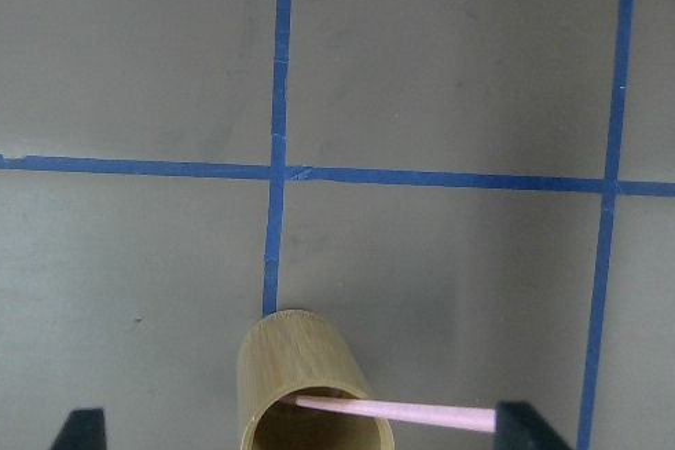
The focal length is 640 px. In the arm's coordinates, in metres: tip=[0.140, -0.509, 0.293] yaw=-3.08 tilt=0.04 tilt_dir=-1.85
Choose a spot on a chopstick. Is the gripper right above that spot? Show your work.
Chopstick: at (468, 419)
Spot straight below the gripper: (261, 249)
Error right in the picture: about 0.079 m
Error up in the picture: about -0.042 m
Picture right, in the arm's axes = (cos(yaw), sin(yaw)) = (cos(-3.08), sin(-3.08)) = (-0.998, -0.062)
Picture up, in the arm's axes = (-sin(yaw), cos(yaw)) = (0.062, -0.998)
Move = error right * picture right + error up * picture up = 0.079 * (-0.998, -0.062) + (-0.042) * (0.062, -0.998) = (-0.081, 0.037) m
New position = tip + move = (0.140, -0.509) + (-0.081, 0.037) = (0.059, -0.472) m
Distance to move = sqrt((-0.081)^2 + 0.037^2) = 0.089 m
Lined up (within 0.02 m)? 0.089 >= 0.02, so no
